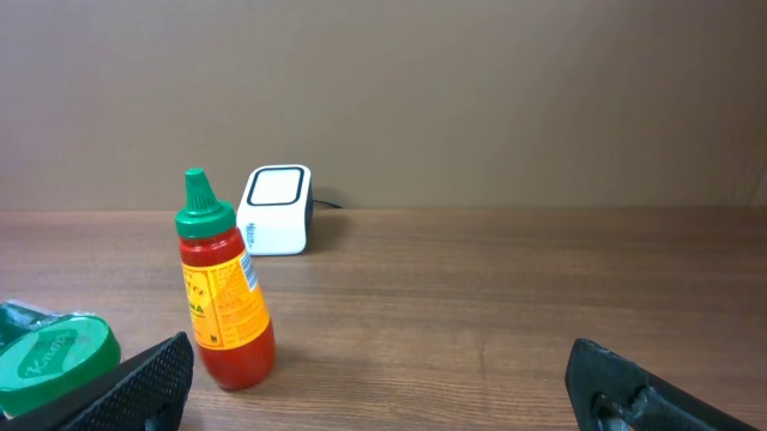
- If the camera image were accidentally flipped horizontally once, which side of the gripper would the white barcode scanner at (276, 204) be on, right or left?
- Right.
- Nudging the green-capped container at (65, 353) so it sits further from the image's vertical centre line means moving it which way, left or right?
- Left.
